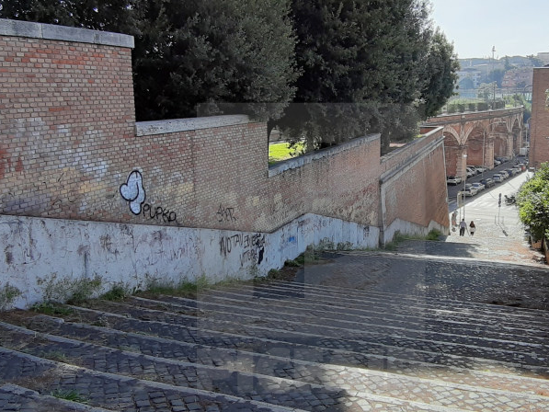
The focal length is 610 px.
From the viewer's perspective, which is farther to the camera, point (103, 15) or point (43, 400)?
point (103, 15)

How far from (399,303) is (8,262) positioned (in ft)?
19.6

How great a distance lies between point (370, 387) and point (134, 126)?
16.7 feet

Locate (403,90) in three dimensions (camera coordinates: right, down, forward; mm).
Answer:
(3937, -3513, 18379)

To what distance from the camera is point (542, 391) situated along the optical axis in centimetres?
524

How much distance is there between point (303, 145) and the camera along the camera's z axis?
18392 mm

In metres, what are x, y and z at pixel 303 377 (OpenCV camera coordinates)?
(0.26, 1.45, 5.18)

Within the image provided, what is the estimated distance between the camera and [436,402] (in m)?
4.80

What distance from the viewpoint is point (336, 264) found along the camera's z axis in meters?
13.9

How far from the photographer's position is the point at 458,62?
23638mm

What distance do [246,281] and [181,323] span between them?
4.26 metres

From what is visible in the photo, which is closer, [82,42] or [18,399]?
[18,399]

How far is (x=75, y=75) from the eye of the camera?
24.9 feet

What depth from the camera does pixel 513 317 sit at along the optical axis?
930 cm

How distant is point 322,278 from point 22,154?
6788 mm

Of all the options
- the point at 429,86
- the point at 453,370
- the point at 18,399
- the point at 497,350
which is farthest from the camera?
the point at 429,86

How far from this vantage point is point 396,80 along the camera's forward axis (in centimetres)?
1695

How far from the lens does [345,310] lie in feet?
29.2

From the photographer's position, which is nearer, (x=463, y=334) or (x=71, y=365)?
(x=71, y=365)

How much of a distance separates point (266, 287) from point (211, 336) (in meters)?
4.44

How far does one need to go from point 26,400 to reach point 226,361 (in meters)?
1.80

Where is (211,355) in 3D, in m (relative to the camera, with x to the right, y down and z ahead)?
(-0.56, 1.35, 5.58)

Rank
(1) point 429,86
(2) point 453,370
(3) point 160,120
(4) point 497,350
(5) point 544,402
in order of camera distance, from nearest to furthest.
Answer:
(5) point 544,402, (2) point 453,370, (4) point 497,350, (3) point 160,120, (1) point 429,86
